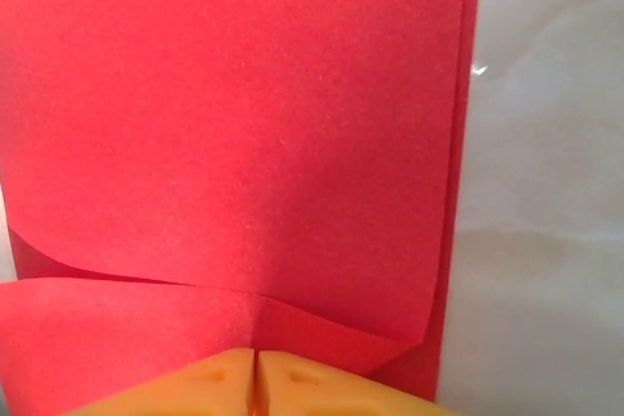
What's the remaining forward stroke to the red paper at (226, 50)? That'd be 1.2 cm.
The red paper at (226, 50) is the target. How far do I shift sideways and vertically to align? Needs 0.6 cm left and 5.6 cm up to point at the red paper at (226, 50).
